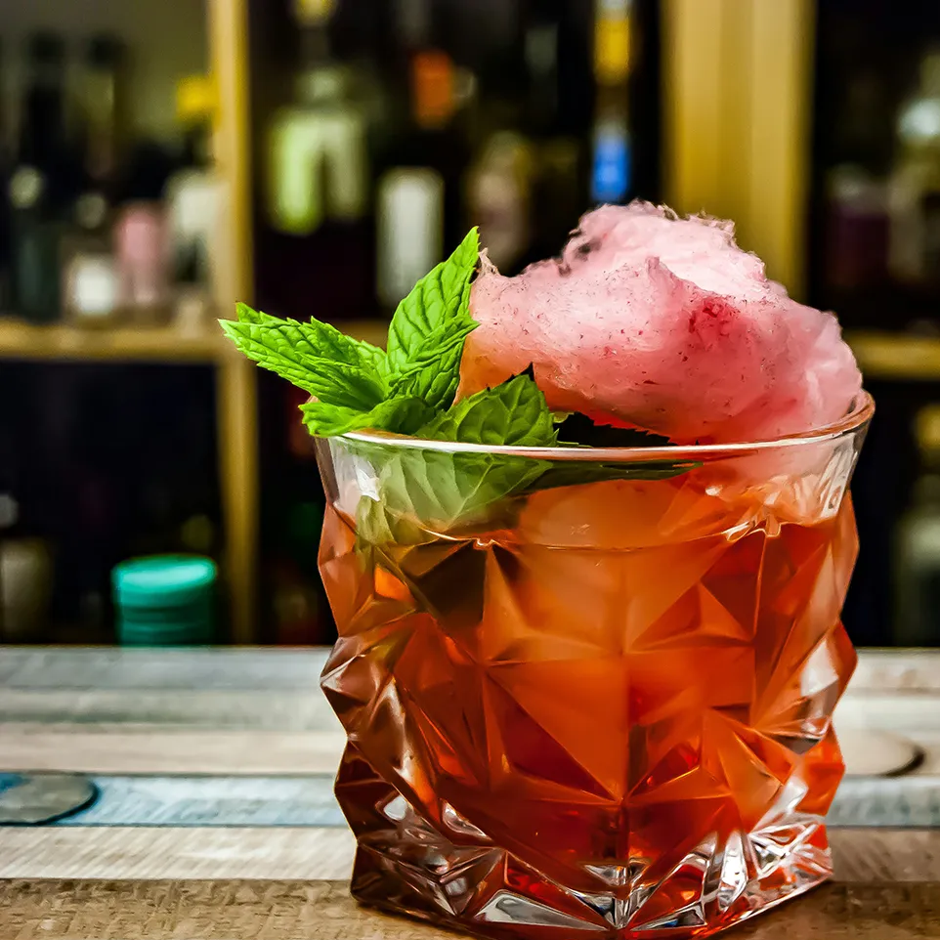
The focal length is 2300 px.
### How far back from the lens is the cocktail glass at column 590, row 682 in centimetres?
~39.2 cm.

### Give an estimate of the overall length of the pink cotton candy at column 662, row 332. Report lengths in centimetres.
~6.7 cm.

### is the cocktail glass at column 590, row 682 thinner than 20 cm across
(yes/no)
Yes.

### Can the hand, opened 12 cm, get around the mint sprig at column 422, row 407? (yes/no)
Yes.

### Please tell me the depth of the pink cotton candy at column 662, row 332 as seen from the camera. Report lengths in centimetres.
~38.1 cm.

